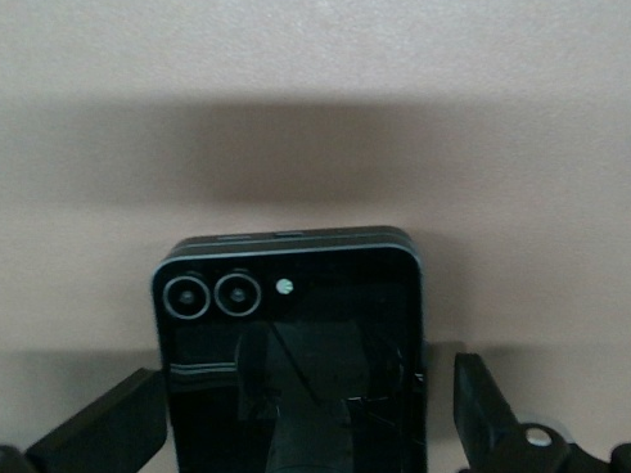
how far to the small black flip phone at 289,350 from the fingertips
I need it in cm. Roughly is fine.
4 centimeters.
